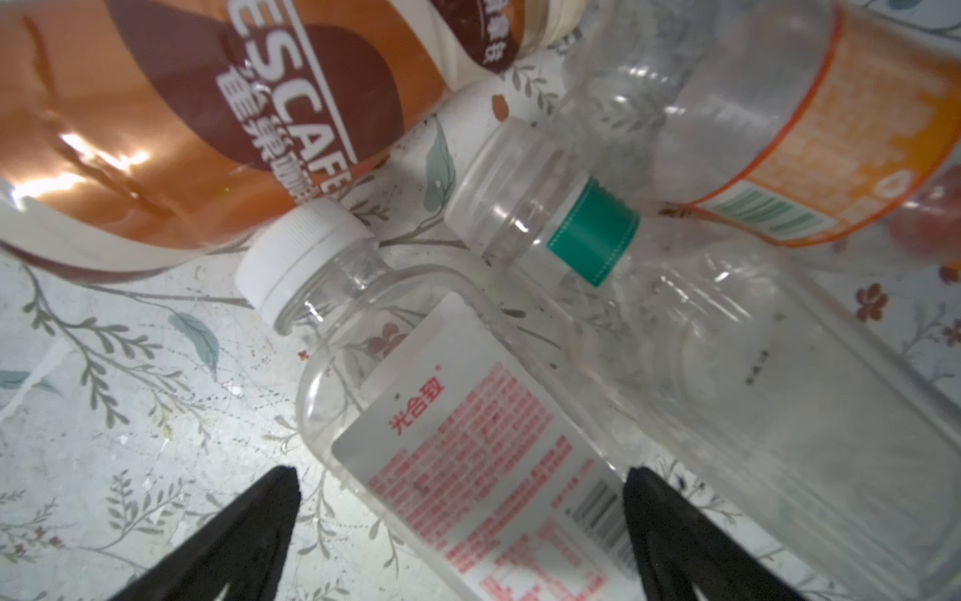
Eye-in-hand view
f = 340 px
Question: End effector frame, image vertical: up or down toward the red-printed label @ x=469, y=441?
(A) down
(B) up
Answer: (B)

